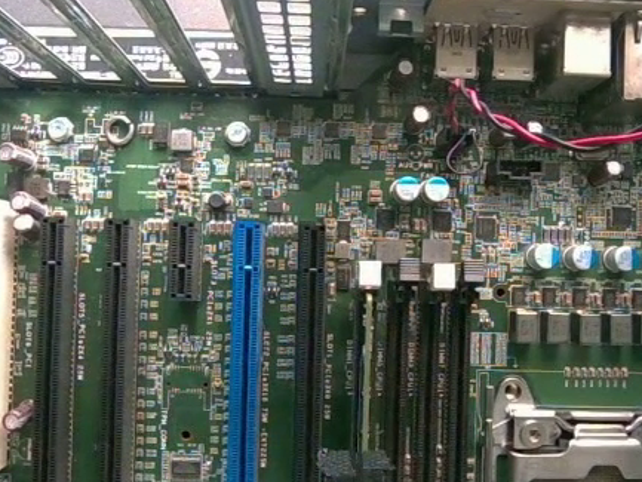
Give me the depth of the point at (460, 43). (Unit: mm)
approx. 181 millimetres
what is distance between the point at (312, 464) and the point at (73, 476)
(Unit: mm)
approx. 78 millimetres
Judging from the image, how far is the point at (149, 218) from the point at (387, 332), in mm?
approx. 87 millimetres
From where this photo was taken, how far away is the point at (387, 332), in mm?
approx. 191 millimetres
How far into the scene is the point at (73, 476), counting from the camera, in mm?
approx. 189 millimetres
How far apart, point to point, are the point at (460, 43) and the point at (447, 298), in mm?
approx. 80 millimetres
